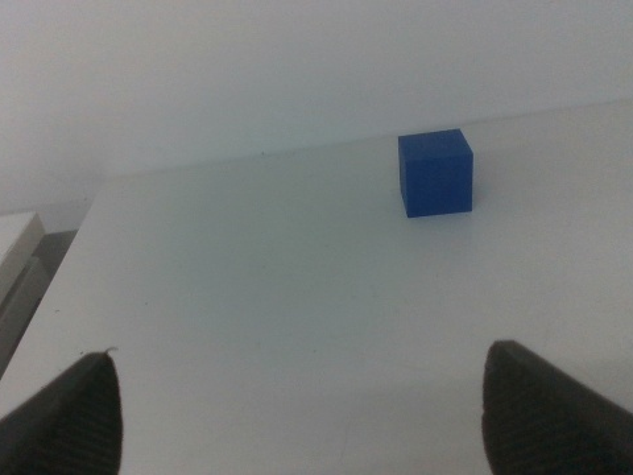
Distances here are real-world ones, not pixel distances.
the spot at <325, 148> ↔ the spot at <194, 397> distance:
340 mm
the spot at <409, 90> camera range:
601 mm
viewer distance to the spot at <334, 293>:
414 mm
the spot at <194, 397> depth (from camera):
348 mm
